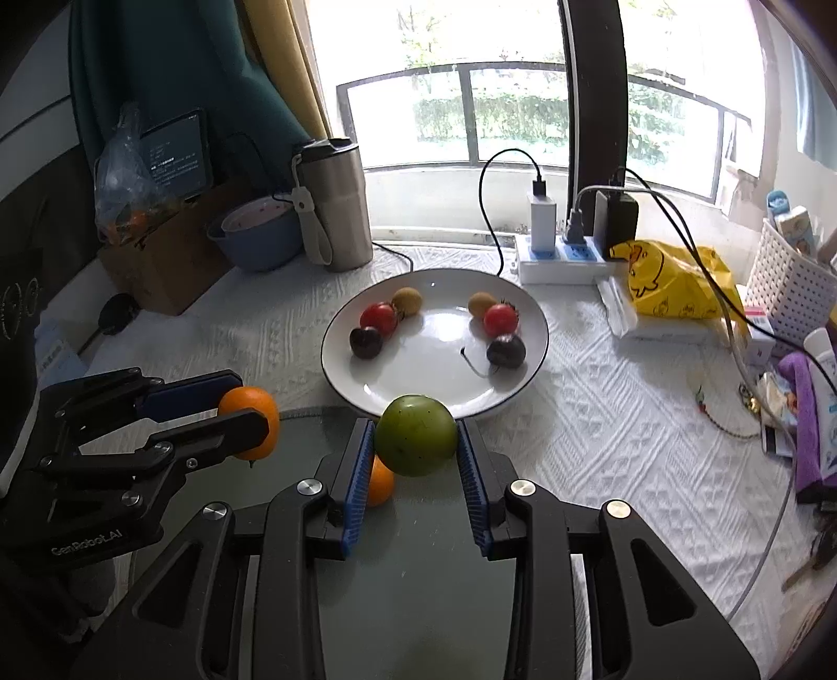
### Is the blue bowl near (260,235) neither right of the centre nor in the exact middle of the photo?
Yes.

### Which vertical line of a 3x3 composition grid lies closer to the white textured cloth near (608,421): left or right?
Right.

